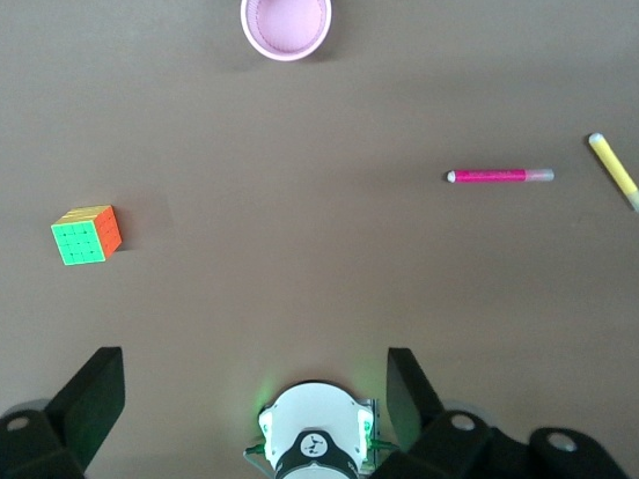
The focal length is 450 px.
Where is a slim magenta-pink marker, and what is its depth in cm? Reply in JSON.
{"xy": [509, 175], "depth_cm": 58.4}
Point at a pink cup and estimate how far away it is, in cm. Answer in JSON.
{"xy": [286, 4], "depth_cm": 52.4}
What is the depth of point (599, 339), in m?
0.672
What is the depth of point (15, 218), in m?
0.648
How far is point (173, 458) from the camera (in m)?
0.808
